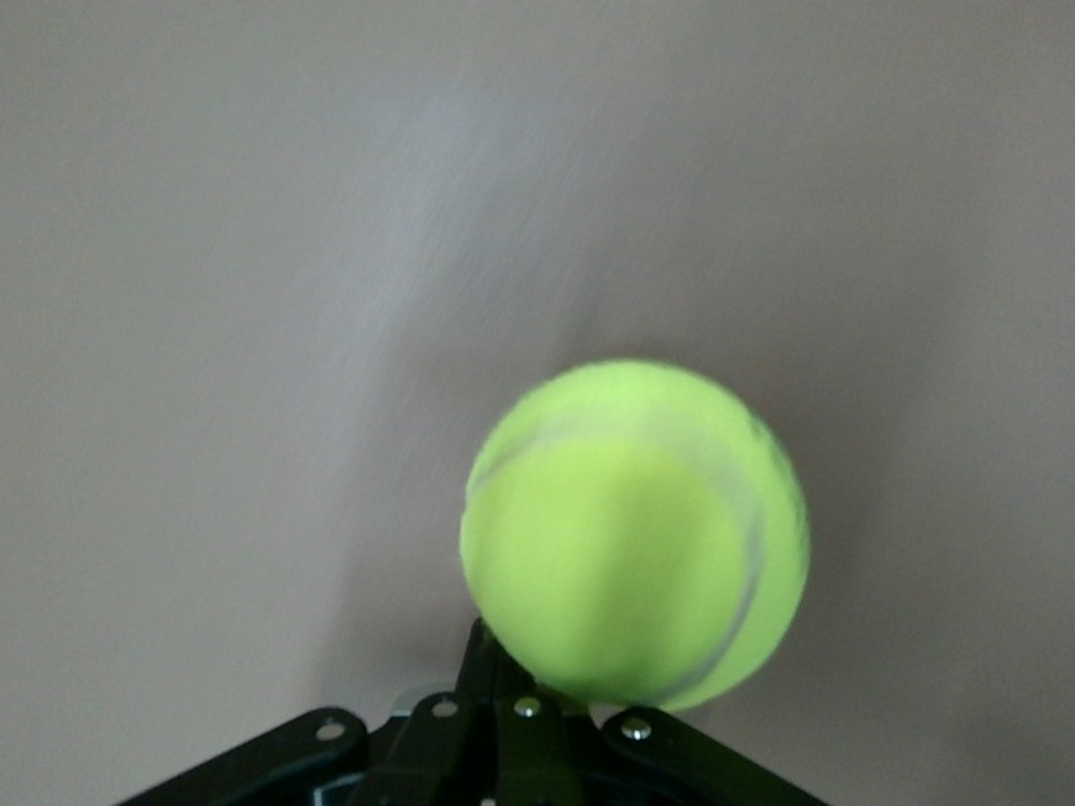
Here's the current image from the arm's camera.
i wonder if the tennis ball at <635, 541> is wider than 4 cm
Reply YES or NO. YES.
